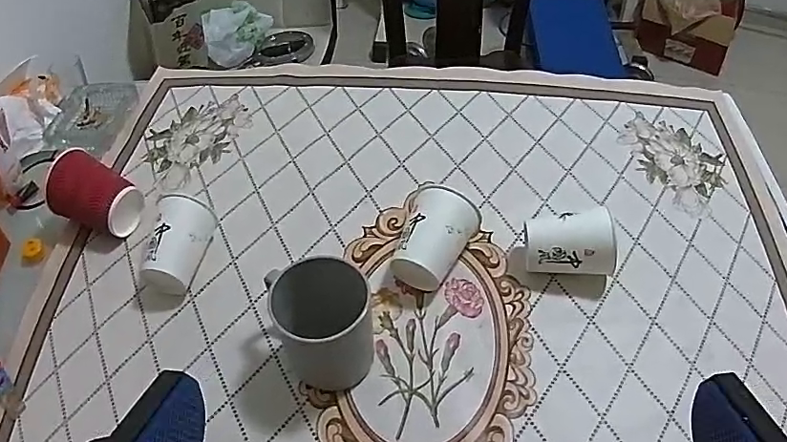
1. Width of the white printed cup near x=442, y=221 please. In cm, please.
Just about 6.1 centimeters.
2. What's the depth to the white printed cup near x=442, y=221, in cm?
It's 58.4 centimeters away.
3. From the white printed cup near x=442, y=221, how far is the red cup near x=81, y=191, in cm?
41.9 centimeters
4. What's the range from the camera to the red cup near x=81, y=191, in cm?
About 58.9 centimeters.
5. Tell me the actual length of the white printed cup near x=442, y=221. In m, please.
Around 0.105 meters, longest side.
